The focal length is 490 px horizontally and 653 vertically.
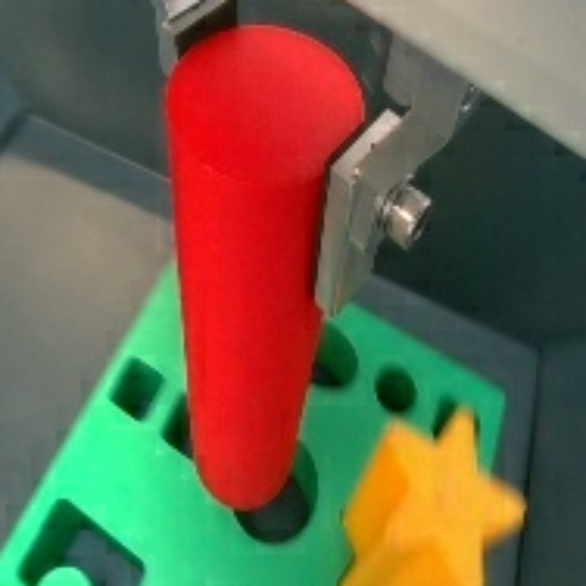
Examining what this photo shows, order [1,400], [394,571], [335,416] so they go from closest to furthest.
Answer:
1. [394,571]
2. [335,416]
3. [1,400]

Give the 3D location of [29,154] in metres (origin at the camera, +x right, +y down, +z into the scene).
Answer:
(-0.248, -0.098, 0.437)

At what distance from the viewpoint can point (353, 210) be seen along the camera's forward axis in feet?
0.376

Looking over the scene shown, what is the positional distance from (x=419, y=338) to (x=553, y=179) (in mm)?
124

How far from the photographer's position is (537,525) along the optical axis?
327mm

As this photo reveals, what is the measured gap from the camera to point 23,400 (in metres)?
0.337

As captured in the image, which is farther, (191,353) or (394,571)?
(394,571)

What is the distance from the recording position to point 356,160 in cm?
11.0

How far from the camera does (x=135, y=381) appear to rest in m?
0.322

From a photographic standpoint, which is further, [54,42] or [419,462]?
[54,42]

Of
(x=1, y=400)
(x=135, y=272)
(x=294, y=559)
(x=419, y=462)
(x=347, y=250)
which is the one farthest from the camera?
(x=135, y=272)

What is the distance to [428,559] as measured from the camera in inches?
7.41

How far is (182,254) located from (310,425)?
0.178 metres

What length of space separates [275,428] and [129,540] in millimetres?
130

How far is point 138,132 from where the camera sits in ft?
1.401

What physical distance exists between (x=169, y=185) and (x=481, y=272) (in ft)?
0.873

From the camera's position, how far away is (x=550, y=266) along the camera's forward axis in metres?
0.353

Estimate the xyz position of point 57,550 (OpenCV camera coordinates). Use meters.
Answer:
(-0.144, 0.119, 0.283)

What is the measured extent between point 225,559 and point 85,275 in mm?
220

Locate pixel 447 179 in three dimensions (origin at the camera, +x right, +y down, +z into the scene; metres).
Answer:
(0.108, -0.060, 0.357)

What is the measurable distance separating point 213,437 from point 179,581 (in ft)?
0.339

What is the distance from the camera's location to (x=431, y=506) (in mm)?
184

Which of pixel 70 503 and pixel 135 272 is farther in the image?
pixel 135 272
